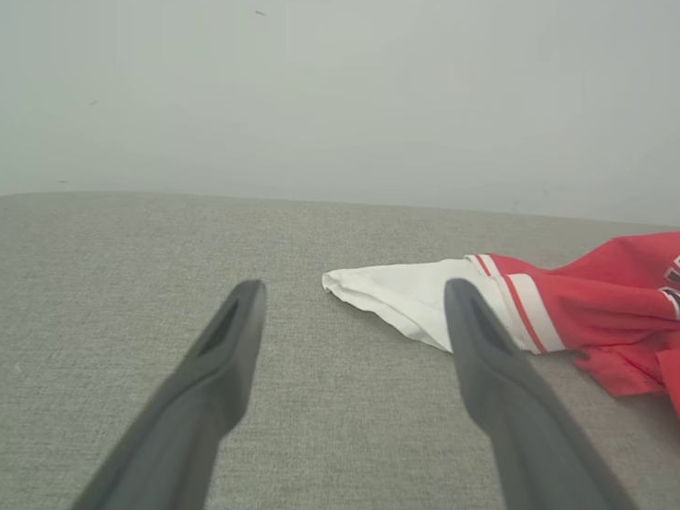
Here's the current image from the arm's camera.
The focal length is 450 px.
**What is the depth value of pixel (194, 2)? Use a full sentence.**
Measured from the camera, pixel (194, 2) is 20.4 inches away.

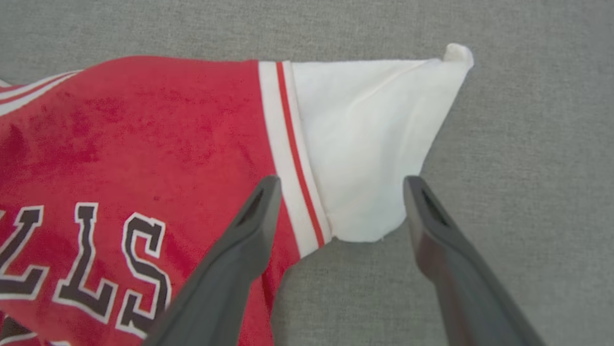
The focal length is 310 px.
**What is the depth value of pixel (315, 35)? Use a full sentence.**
Measured from the camera, pixel (315, 35) is 7.5 inches away.

